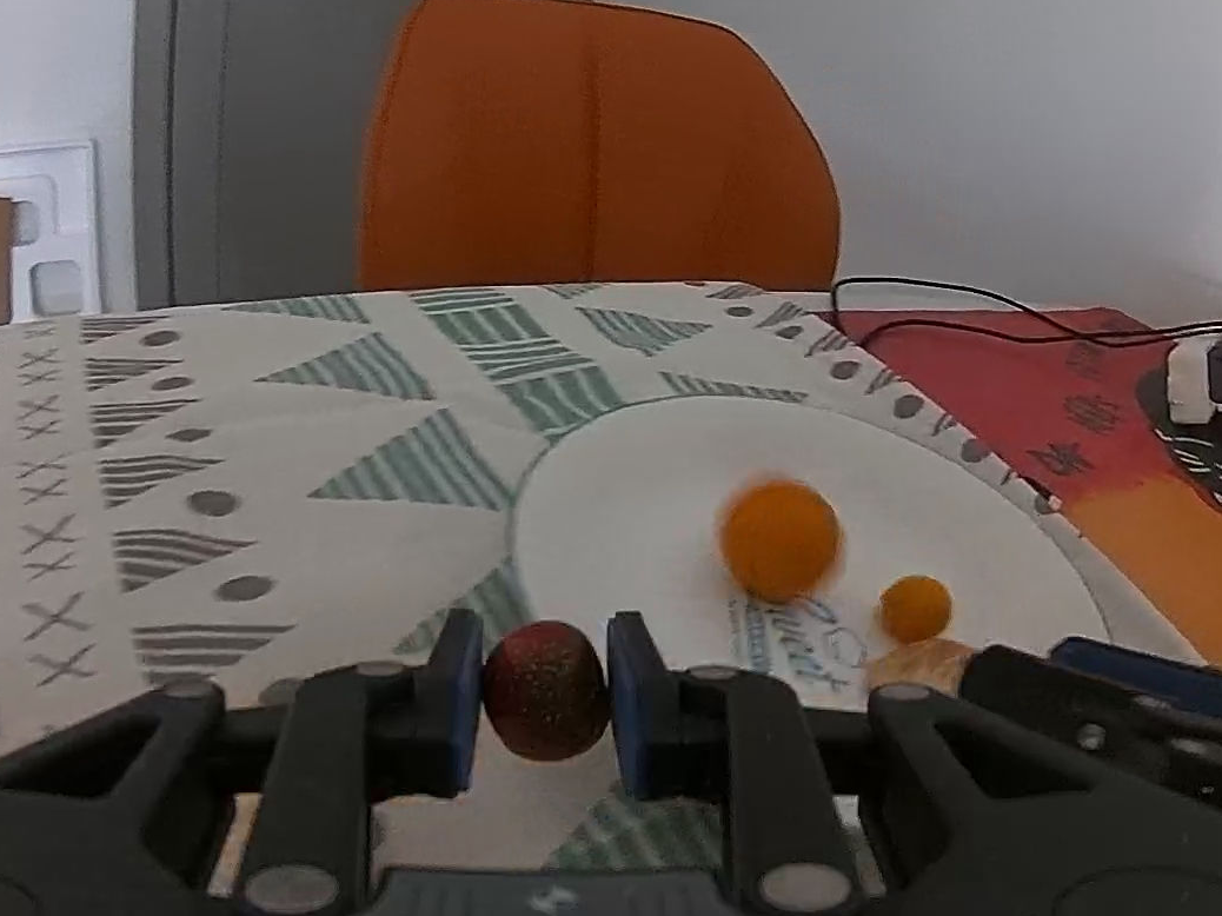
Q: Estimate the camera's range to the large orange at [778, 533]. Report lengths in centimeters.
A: 28.2 centimeters
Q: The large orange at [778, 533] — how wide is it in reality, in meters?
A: 0.041 meters
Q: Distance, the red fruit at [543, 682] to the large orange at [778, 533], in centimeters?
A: 17.2 centimeters
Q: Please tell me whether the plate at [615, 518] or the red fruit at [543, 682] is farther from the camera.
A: The plate
